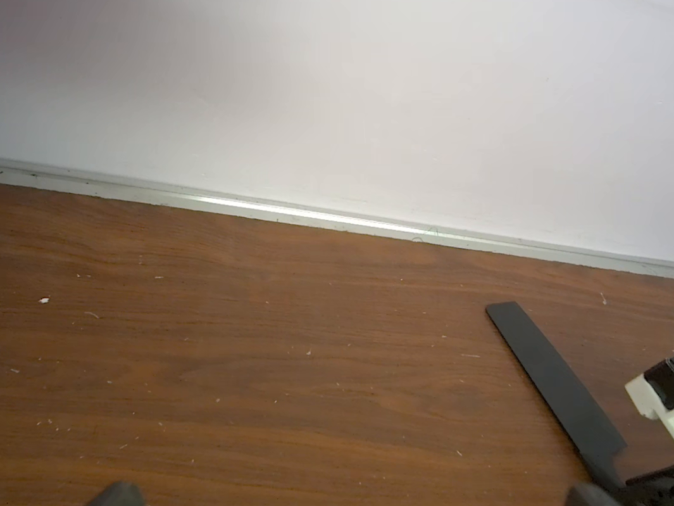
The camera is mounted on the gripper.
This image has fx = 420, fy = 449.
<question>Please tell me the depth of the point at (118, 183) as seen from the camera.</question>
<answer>48.7 cm</answer>
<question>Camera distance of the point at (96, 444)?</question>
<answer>31.5 cm</answer>
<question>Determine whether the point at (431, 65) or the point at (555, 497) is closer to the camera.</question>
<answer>the point at (555, 497)</answer>
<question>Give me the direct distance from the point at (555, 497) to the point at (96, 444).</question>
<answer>36.6 cm</answer>
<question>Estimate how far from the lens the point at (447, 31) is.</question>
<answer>40.0 cm</answer>
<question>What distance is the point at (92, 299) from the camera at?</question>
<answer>39.0 cm</answer>
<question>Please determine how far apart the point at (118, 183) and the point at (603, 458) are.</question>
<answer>55.6 cm</answer>
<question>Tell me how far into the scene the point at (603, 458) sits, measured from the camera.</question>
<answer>38.1 cm</answer>
